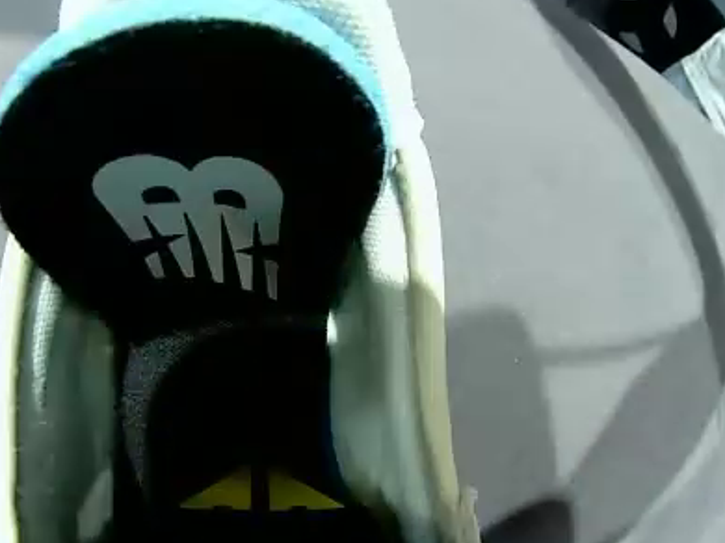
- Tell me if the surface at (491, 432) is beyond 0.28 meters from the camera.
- no
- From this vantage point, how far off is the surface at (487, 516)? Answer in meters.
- It's about 0.149 meters away.
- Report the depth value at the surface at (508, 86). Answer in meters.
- Depth: 0.221 meters.
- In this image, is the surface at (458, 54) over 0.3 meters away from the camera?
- no
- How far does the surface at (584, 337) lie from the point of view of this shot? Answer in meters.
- 0.189 meters or so.
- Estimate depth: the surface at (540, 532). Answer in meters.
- The depth is 0.155 meters.
